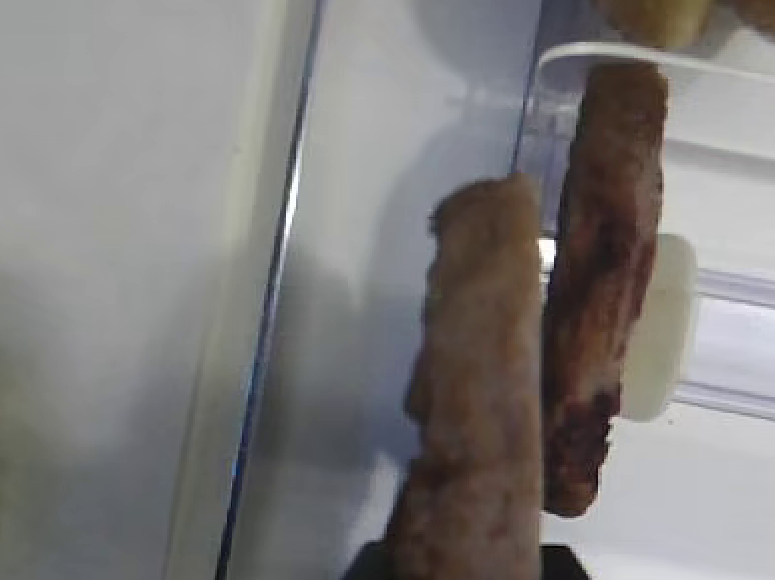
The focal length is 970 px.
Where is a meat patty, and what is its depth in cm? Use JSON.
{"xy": [609, 213], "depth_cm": 16.1}
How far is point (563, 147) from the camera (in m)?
0.25
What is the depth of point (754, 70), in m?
0.25
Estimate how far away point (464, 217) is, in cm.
11.1
